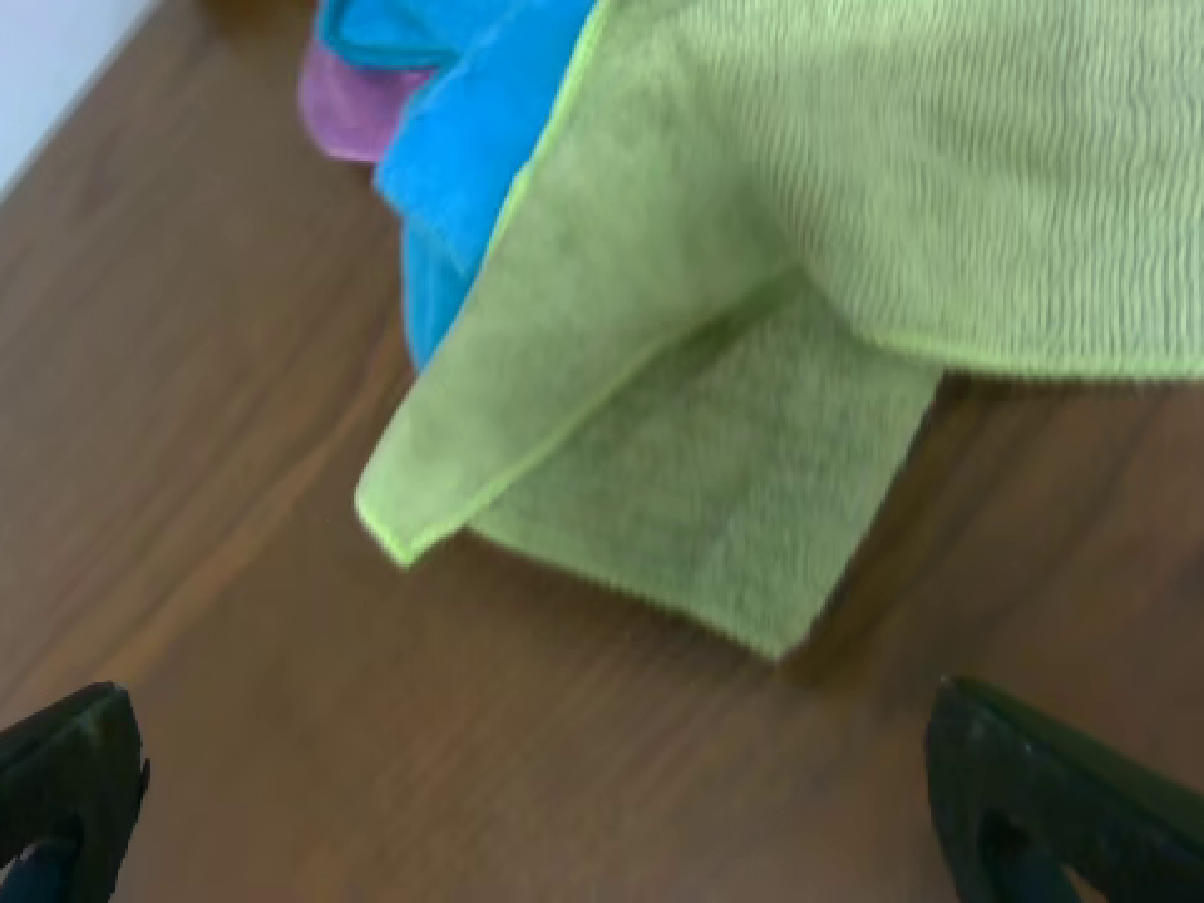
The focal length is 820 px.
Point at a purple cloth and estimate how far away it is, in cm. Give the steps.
Pixel: (354, 99)
Opposite edges: (341, 156), (365, 72)
Size in the image = √((365 - 341)² + (156 - 72)²) = 87 px
Actual size ≈ 3.0 cm
Distance from the camera = focal length · actual size / size in the image = 820 · 3.0 / 87 = 28.3 cm
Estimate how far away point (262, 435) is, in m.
0.29
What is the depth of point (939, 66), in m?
0.19
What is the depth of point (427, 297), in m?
0.25
